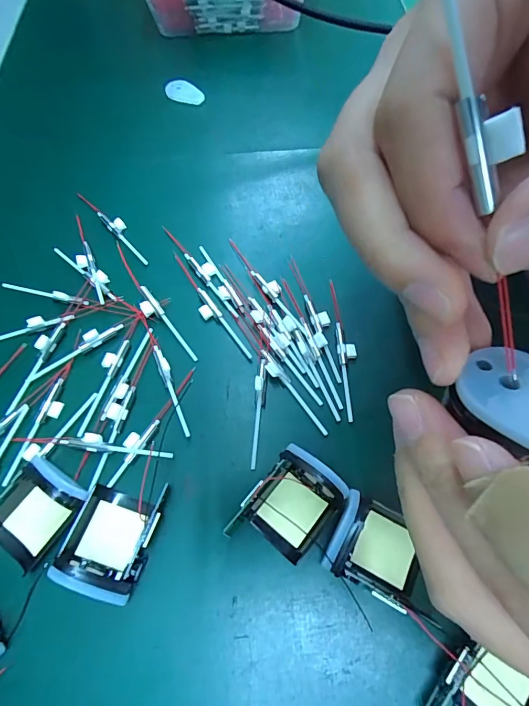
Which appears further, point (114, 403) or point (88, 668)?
point (114, 403)

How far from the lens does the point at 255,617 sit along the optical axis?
0.179 meters

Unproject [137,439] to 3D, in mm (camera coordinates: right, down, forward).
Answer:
(-66, 46, 212)

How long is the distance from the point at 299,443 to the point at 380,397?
0.051 m

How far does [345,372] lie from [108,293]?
0.504 feet

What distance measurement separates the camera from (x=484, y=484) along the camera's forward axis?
7.8 centimetres

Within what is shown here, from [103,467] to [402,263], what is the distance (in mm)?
180

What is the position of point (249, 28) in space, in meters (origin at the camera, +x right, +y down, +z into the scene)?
(-0.015, -0.316, 0.393)

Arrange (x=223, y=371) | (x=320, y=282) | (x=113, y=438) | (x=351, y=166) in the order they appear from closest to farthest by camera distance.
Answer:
(x=351, y=166), (x=113, y=438), (x=223, y=371), (x=320, y=282)

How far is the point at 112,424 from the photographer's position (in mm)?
216

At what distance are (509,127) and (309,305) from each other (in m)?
0.173

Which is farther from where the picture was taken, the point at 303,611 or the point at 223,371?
the point at 223,371

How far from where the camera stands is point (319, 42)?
1.420ft

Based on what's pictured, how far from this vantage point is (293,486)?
0.201m

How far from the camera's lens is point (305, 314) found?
0.805 ft

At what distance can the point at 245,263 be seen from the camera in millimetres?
265

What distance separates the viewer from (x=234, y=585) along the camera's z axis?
0.184 m

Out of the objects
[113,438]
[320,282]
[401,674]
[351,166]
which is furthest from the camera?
[320,282]

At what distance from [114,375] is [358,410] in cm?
13.8

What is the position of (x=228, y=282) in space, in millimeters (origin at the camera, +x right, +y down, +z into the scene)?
(-23, -44, 256)

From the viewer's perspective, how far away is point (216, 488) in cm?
20.5

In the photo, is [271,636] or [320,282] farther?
[320,282]

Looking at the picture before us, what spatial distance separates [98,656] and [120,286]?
0.637 feet
